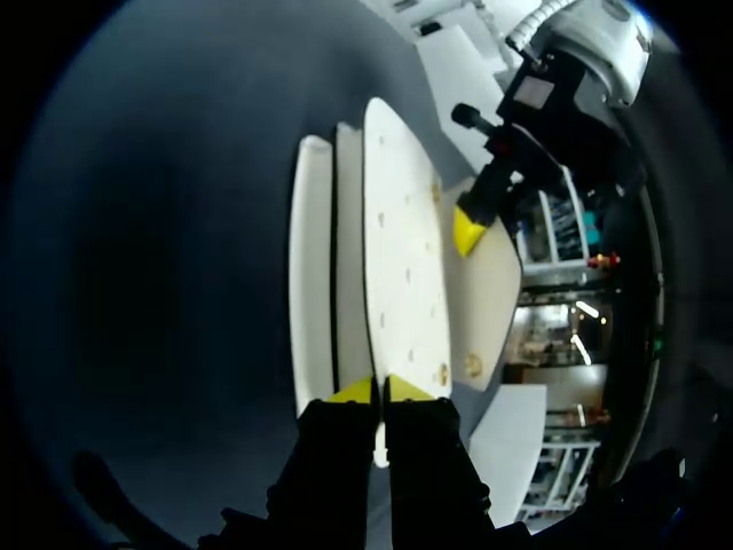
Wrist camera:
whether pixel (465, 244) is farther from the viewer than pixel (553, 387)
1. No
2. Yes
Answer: 1
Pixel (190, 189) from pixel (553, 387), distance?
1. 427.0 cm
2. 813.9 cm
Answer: 1
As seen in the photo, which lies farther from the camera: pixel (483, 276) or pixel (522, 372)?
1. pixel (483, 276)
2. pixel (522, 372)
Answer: 2
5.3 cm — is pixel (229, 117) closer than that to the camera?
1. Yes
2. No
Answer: 2
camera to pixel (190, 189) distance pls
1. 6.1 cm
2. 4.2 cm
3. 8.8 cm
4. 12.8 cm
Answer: 3
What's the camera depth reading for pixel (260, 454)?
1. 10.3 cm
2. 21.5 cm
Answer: 1
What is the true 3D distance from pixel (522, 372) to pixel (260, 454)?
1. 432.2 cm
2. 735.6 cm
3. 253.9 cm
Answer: 1
